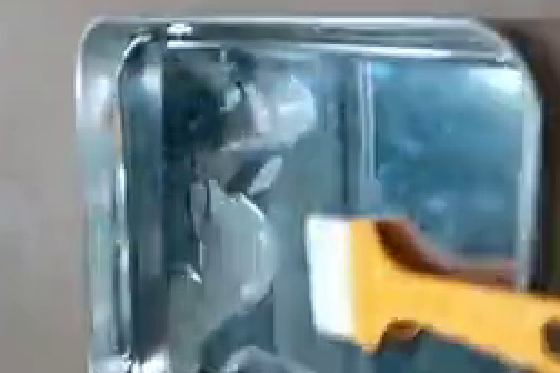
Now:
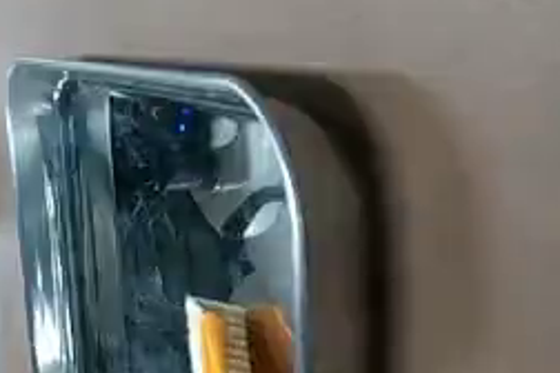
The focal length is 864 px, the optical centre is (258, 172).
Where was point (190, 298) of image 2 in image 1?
[317, 216]
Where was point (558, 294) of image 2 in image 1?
out of view
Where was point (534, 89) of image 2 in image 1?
out of view
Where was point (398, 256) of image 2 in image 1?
out of view
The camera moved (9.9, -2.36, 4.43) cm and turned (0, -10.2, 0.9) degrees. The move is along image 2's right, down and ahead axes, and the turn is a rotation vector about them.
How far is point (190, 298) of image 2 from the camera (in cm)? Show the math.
Match in image 1: (317, 216)
Lens distortion: small
Corrected for the turn = (317, 216) rotated by (0, 10.2, -0.9) degrees = (476, 215)
Disparity in x = 476 - 190 = 286 px
Pixels from centre = 476 - 258 = 218 px
Depth = (focal length * move right - pixels from centre * move ahead) / disparity = (864 * 9.9 - 218 * 4.43) / 286 = (8553.6 - 965.74) / 286 = 7587.86 / 286 = 26.5 cm
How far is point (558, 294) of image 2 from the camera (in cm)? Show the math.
Match in image 1: out of view, so can't triangulate
Depth ≈ 12.8 cm
